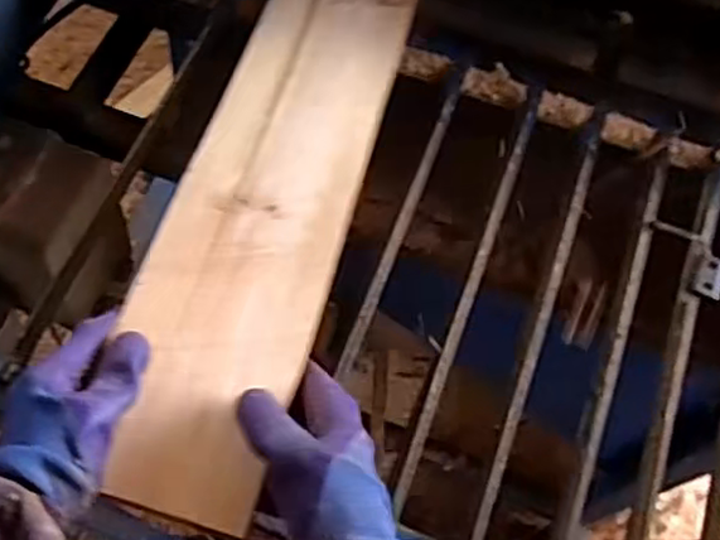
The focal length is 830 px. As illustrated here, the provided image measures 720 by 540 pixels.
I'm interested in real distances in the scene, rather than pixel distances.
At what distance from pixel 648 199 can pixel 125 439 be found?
0.450 metres

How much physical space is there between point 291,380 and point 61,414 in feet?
0.464

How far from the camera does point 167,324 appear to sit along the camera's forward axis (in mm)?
523

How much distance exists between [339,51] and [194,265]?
0.732 feet

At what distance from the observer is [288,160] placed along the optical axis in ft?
1.967

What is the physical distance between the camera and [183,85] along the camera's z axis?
718 millimetres

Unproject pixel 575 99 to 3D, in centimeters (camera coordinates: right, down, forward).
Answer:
(17.8, -14.4, 72.2)

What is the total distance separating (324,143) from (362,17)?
143 millimetres

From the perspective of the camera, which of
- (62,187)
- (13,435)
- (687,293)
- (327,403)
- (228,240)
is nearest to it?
(13,435)

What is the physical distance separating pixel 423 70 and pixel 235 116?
190mm

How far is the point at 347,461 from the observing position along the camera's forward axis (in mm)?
443

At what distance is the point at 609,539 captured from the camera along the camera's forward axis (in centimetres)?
133.6

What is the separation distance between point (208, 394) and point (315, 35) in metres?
0.320

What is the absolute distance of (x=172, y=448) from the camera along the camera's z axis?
1.562 ft

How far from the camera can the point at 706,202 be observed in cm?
69.4

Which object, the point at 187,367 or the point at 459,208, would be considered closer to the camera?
the point at 187,367

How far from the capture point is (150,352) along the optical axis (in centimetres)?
50.8

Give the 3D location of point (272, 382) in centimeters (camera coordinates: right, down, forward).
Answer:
(-5.4, 6.9, 50.7)

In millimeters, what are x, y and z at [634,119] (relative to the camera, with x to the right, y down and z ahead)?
(225, -125, 721)

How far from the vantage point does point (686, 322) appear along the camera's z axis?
64.3 centimetres

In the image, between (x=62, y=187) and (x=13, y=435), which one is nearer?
(x=13, y=435)

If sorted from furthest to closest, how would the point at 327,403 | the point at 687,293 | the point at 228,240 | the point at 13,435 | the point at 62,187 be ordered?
1. the point at 62,187
2. the point at 687,293
3. the point at 228,240
4. the point at 327,403
5. the point at 13,435

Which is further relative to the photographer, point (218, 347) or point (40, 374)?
point (218, 347)
